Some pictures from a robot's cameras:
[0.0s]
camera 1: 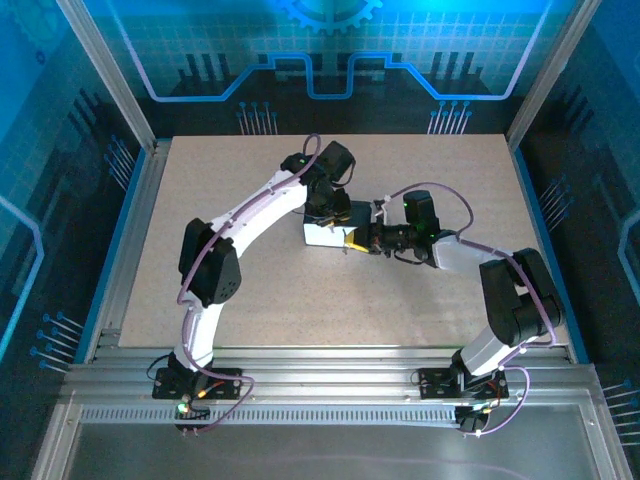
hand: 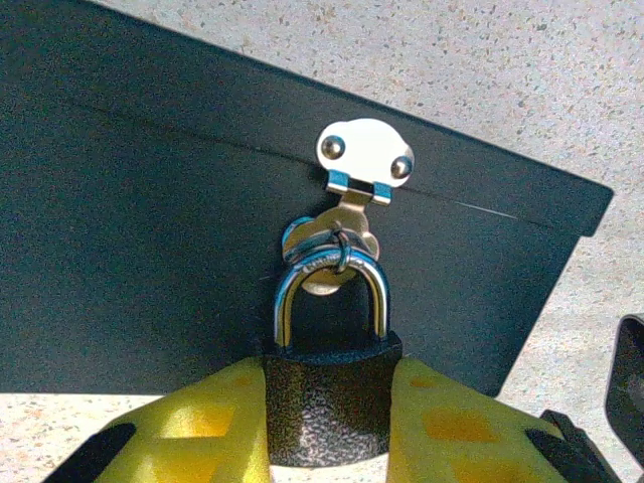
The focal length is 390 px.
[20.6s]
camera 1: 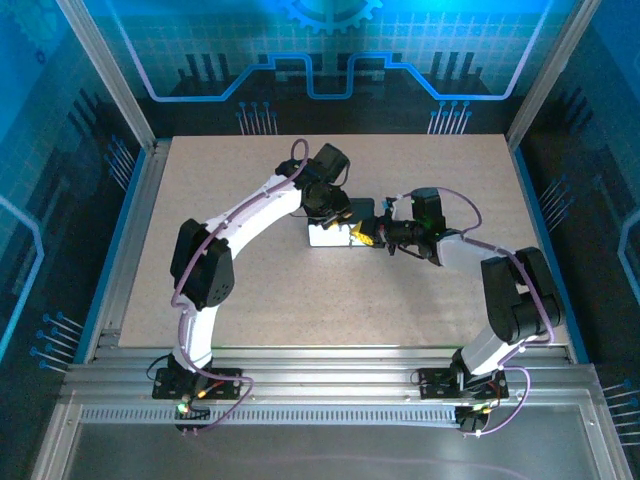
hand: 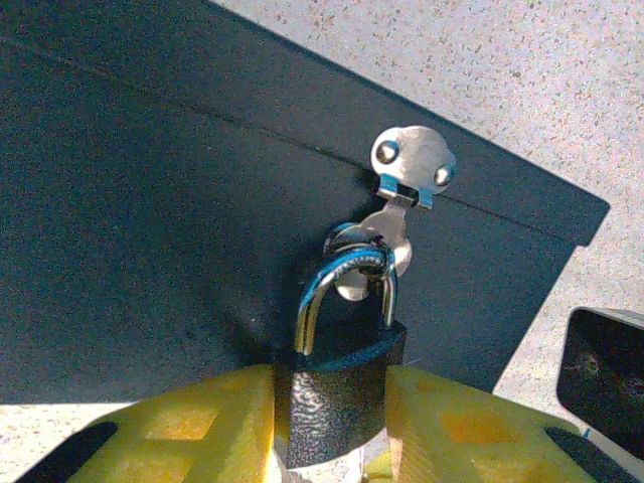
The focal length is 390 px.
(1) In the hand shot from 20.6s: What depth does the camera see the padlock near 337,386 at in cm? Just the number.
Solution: 8
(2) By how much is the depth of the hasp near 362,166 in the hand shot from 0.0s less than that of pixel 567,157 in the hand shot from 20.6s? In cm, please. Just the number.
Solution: 22
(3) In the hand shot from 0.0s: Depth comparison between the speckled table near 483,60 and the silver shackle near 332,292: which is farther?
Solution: speckled table
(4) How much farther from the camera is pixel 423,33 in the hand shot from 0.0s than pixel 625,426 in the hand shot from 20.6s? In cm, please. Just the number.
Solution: 8
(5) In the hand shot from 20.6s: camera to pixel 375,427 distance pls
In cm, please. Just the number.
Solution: 9
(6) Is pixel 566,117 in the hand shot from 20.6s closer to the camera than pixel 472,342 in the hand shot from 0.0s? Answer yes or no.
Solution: No.
